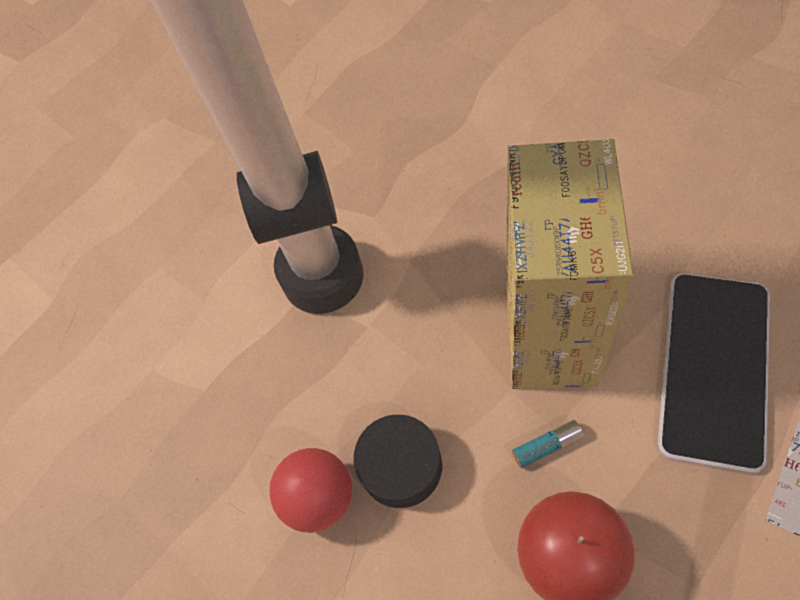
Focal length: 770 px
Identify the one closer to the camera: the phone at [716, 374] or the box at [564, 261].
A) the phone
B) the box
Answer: B
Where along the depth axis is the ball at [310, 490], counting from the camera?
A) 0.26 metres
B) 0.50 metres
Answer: B
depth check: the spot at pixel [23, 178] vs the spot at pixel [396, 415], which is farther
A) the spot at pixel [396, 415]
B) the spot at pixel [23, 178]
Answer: B
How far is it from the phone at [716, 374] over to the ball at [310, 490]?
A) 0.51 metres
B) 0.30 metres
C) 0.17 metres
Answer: B
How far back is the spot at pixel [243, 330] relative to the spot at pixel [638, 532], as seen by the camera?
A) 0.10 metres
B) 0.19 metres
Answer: A
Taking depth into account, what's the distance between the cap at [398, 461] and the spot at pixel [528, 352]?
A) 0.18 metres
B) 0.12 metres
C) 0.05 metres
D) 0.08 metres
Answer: B
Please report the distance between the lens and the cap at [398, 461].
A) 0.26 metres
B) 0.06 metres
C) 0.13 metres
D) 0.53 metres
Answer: D
